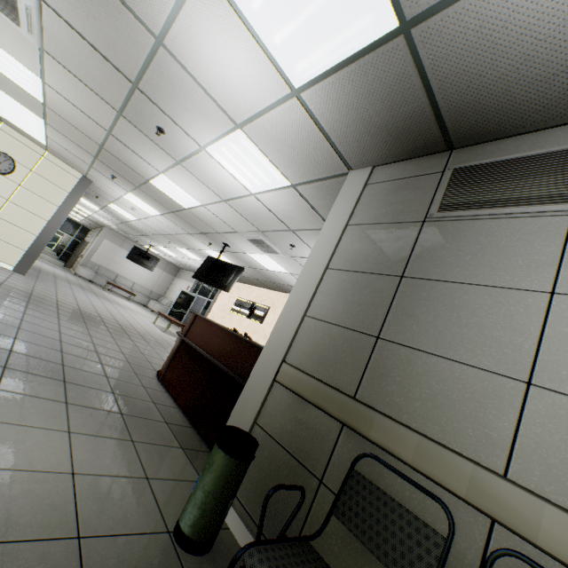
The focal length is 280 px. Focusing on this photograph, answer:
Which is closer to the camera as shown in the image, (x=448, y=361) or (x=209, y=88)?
(x=448, y=361)

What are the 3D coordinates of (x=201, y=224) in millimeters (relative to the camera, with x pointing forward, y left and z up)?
(7566, 2187, 1572)

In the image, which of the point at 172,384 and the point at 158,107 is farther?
the point at 172,384

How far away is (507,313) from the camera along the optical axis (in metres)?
1.54

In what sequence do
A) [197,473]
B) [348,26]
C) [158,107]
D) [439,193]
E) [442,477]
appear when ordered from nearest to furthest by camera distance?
[442,477] → [348,26] → [439,193] → [197,473] → [158,107]

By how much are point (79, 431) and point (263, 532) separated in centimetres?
159

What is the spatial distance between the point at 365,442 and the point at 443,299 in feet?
3.30

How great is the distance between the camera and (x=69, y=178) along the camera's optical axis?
8281 mm

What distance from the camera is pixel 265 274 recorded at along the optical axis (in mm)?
9484

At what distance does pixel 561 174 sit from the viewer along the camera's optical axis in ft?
5.50

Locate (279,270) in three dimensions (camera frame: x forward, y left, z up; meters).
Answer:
(8.20, 0.14, 0.40)

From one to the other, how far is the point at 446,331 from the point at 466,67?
1.64m

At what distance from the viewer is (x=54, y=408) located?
2.38m

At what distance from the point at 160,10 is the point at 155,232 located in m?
10.2

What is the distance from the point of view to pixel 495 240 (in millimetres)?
1764

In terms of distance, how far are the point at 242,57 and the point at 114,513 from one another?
11.2ft

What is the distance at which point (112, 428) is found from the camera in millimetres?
2516

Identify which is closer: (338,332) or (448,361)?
(448,361)

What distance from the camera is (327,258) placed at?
266cm

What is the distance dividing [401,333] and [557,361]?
29.4 inches

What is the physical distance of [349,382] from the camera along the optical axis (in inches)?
76.9

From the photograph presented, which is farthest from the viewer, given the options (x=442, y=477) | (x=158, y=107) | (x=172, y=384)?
(x=172, y=384)

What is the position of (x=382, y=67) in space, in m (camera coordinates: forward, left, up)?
(1.99, -0.69, 1.52)
